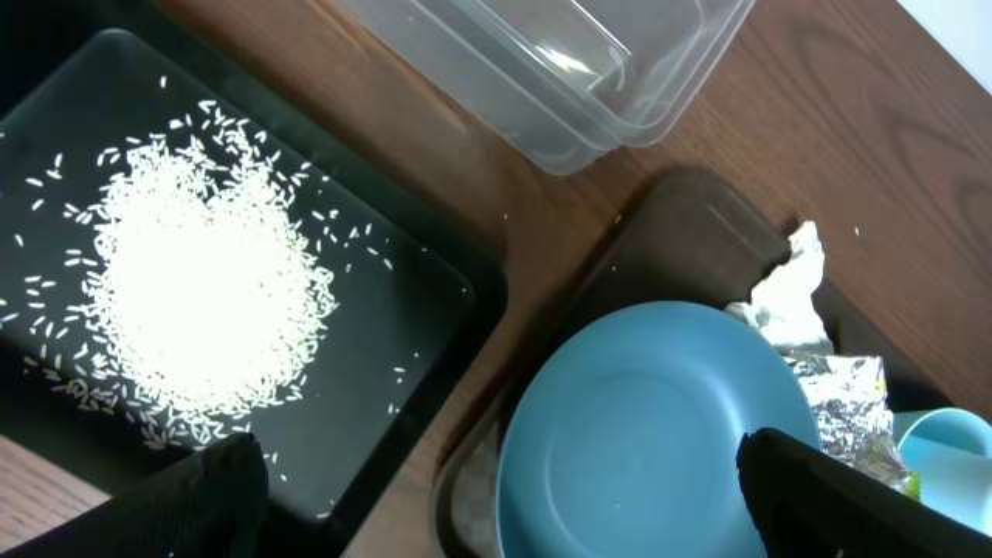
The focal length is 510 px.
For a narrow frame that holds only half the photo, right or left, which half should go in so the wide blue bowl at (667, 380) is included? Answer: Right
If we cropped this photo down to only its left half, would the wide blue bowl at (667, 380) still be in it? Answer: No
